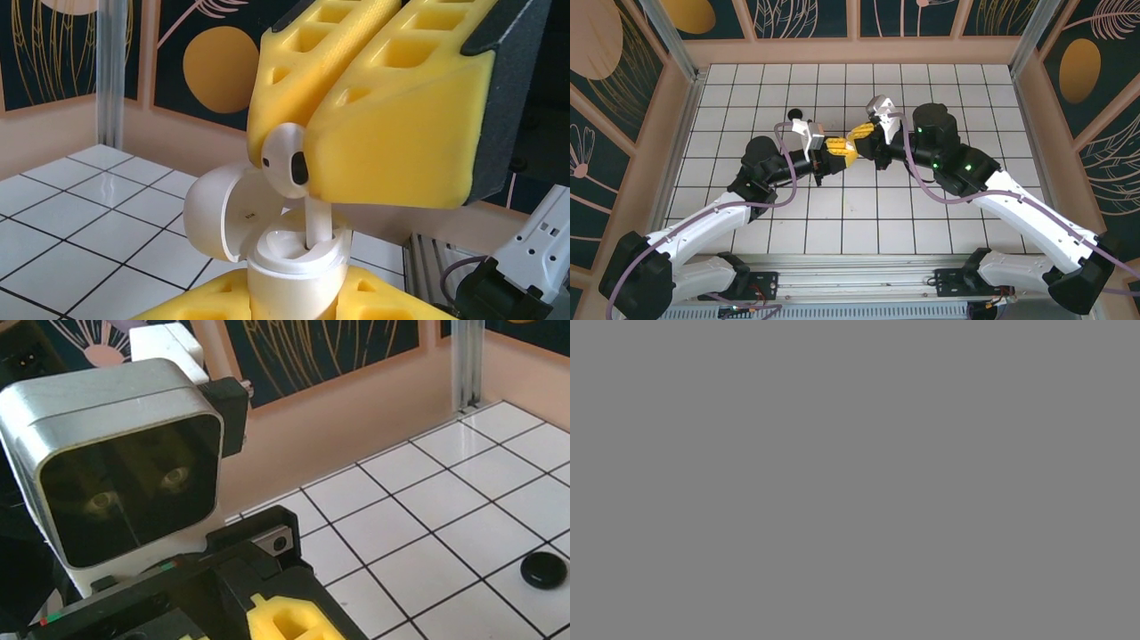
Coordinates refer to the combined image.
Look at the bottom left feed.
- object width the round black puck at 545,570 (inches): 2
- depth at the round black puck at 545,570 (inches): 20
